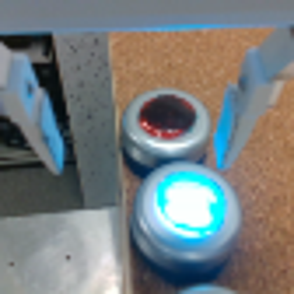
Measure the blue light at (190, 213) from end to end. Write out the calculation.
Actual span ≈ 3.9 cm
Endpoints: (190, 173), (190, 236)
Span in the image = 236 - 173 = 63 px
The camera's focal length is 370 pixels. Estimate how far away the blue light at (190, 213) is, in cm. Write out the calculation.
Depth = focal length * actual span / span in the image = 370 * 3.9 / 63 = 22.9 cm
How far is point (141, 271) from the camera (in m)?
0.236
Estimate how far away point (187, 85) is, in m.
0.351
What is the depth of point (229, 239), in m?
0.215
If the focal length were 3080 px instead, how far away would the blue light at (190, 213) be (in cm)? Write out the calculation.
Depth = focal length * actual span / span in the image = 3080 * 3.9 / 63 = 190.7 cm
